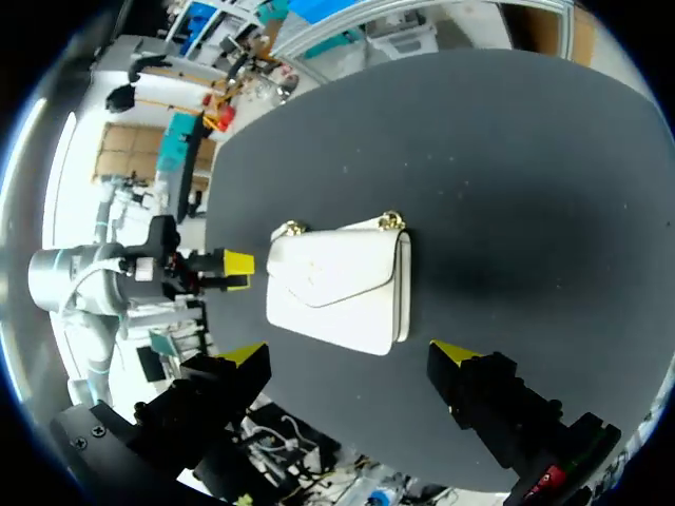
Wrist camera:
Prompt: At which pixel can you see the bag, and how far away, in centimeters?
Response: (338,288), 24.6 cm

